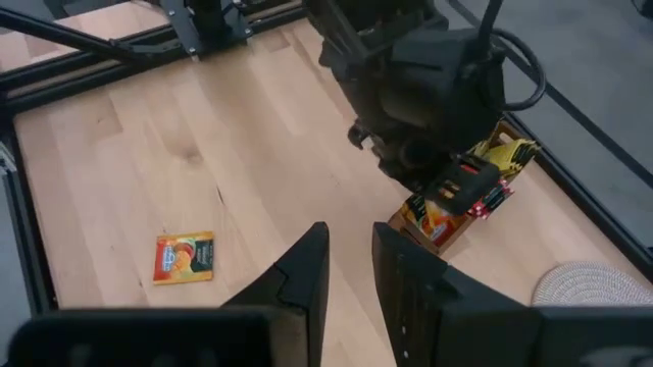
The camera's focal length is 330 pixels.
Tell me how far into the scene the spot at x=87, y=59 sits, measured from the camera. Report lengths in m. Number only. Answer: 0.560
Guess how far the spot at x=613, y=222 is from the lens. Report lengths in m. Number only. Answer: 0.494
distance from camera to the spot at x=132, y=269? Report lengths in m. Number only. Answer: 0.437
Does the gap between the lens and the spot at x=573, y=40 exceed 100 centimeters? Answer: Yes.
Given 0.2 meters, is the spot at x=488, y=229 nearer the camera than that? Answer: No.
